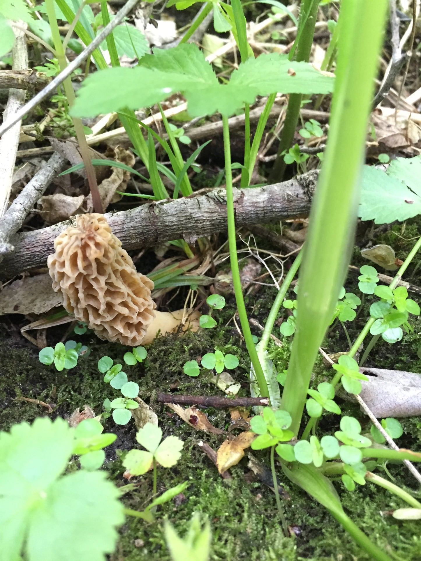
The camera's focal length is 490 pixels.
Input: Check the length of the yellow-brown fallen leaf at (195,418).
A. 1.1 inches B. 1.7 inches
Output: A
Input: Which has the bigger maximum extent, the plant stem at (236,266) or the broad green leaf at (195,83)?
A. the plant stem B. the broad green leaf
Output: A
Input: gripper aperture needed for the morel mushroom at (107,285)?
A. 1.0 inches B. 1.4 inches
Output: B
Input: How far does the dry stick at (211,401) extend at its longest?
A. 1.9 inches B. 1.3 inches
Output: A
Input: Determine the physical width of the tiny green sprout at (153,451).
A. 0.4 inches B. 0.8 inches
Output: B
Input: What width must the gripper clear to close on the yellow-brown fallen leaf at (195,418)?
Output: 0.3 inches
